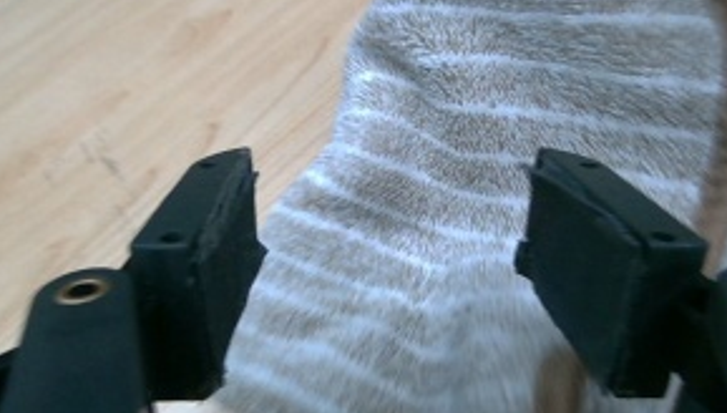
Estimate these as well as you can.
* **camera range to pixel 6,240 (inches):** 9.3
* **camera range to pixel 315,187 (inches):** 7.9
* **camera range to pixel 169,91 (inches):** 10.3
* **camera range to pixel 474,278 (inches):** 6.7
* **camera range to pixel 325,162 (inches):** 8.1
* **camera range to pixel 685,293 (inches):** 3.1
